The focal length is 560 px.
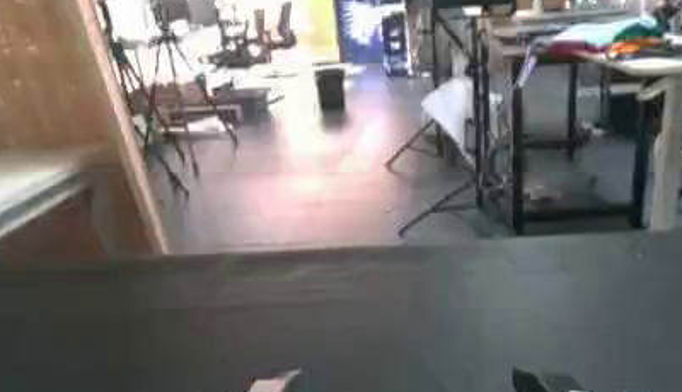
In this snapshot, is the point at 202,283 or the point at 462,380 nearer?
the point at 462,380

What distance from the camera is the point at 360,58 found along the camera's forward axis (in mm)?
6564

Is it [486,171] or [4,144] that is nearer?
[4,144]

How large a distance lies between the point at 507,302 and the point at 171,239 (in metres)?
2.799

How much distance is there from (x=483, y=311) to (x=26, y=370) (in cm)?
38.8

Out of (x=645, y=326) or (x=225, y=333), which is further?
(x=225, y=333)

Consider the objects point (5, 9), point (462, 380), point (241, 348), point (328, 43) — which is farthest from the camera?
point (328, 43)

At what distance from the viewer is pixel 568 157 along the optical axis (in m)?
3.506

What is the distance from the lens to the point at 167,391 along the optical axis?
0.417 meters

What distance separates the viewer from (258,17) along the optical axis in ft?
20.513

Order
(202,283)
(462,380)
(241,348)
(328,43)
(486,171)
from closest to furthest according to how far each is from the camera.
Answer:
1. (462,380)
2. (241,348)
3. (202,283)
4. (486,171)
5. (328,43)

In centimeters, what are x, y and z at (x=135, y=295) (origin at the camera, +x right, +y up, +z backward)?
(-20.7, -10.2, -57.3)

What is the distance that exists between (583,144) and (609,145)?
6.93 inches

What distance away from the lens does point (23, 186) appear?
1.076 metres

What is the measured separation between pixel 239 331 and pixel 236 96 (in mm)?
5322

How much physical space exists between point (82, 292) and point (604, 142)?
377.2 cm

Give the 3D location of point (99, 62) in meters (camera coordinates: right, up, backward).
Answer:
(-0.468, 0.258, -1.148)

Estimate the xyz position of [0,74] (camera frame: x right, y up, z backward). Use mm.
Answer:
(-792, 280, -1385)

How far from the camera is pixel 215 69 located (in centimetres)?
604.1

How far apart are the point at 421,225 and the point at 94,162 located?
179.5 centimetres

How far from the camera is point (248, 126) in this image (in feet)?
17.563

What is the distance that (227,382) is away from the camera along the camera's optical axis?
0.415 metres

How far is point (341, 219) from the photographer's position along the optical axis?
9.891ft
